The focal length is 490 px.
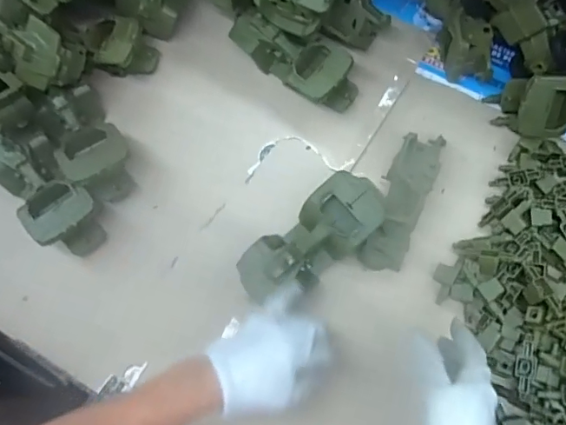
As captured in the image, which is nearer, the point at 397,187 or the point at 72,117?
the point at 397,187

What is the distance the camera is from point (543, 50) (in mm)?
579

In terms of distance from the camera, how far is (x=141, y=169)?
65.5 centimetres

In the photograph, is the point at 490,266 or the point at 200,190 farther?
the point at 200,190

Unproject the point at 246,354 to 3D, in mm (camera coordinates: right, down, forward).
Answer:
(-32, 128, 448)

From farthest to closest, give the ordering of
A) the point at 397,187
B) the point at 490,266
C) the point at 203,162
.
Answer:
1. the point at 203,162
2. the point at 397,187
3. the point at 490,266

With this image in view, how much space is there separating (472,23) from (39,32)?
520mm

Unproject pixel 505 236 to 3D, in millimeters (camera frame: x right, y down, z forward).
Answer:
(260, 28, 546)

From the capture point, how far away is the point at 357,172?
2.054 feet

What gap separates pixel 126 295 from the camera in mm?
614

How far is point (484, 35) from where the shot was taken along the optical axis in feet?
2.013

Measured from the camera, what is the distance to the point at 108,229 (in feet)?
2.097

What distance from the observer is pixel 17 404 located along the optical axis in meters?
0.679

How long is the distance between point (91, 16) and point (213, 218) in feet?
1.227

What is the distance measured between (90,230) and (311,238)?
27.3cm

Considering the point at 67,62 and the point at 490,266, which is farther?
the point at 67,62

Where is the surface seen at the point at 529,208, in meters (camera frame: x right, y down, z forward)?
(0.289, -0.005, 0.547)

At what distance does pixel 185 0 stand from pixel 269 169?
28.4cm

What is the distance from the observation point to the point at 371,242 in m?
0.580

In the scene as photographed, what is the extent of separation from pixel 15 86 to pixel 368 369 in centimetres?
52.6

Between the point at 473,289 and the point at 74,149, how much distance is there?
1.641 ft

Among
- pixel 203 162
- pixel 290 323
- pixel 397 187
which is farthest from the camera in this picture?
pixel 203 162

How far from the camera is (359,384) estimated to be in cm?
57.6
